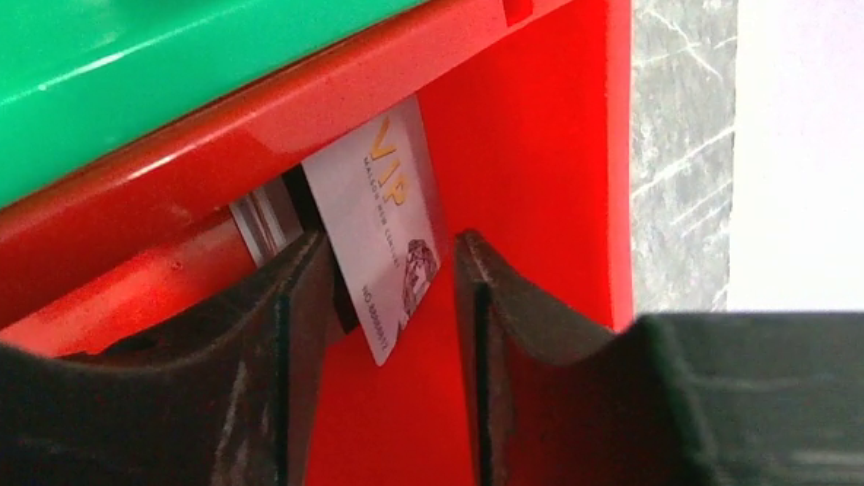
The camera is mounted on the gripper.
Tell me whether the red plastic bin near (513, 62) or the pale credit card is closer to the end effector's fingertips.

the pale credit card

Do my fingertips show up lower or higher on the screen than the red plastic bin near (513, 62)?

lower

